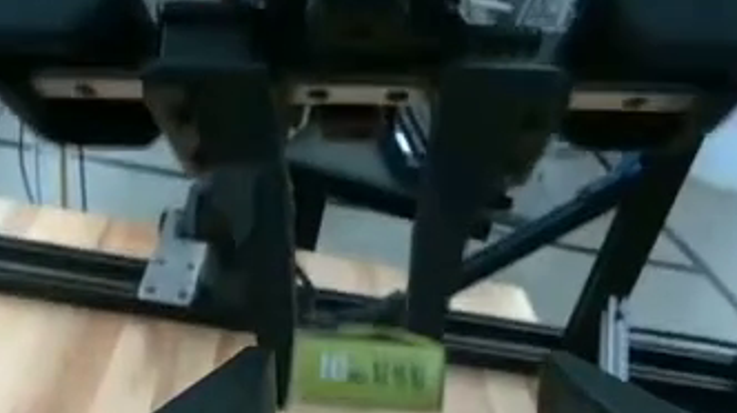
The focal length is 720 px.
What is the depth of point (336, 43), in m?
0.162
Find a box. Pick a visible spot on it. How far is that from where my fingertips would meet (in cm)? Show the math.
Where the fingertips would meet: pixel (409, 381), depth ≈ 11.0 cm
Box: pixel (371, 371), depth ≈ 13.9 cm
Ahead = object depth - fingertip depth = 13.9 - 11.0 = 2.9 cm
Right of the fingertips ≈ -0.5 cm
Down from the fingertips ≈ 0.3 cm
Straight-line distance = sqrt(ahead^2 + right^2 + down^2) = sqrt(2.9^2 + (-0.5)^2 + 0.3^2) = 3.0 cm
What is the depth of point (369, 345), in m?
0.140
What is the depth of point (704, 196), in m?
3.942
